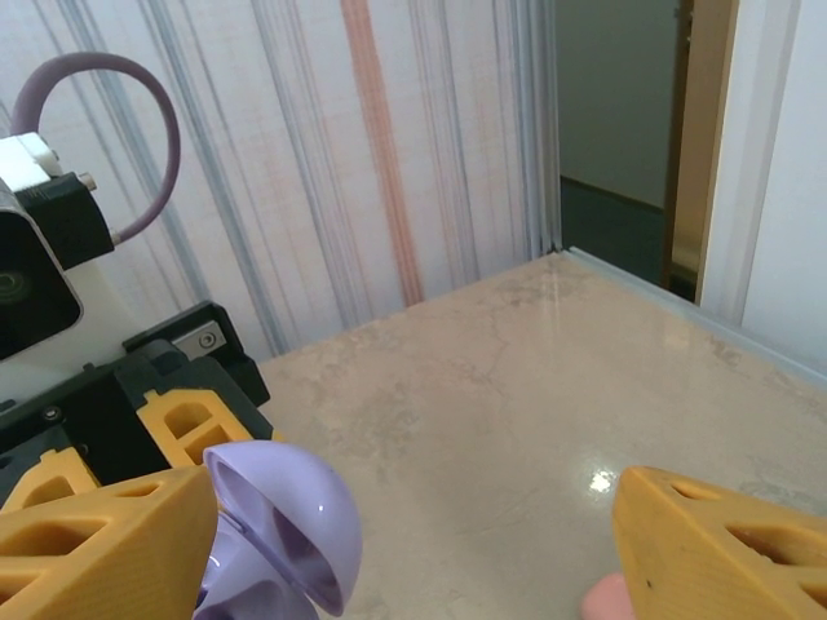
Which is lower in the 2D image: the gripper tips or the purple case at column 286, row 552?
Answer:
the purple case at column 286, row 552
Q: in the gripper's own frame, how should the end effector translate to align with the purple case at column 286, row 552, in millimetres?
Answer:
left 25 millimeters / down 17 millimeters
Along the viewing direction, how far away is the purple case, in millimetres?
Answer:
101 millimeters
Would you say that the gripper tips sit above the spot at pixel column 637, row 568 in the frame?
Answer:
yes
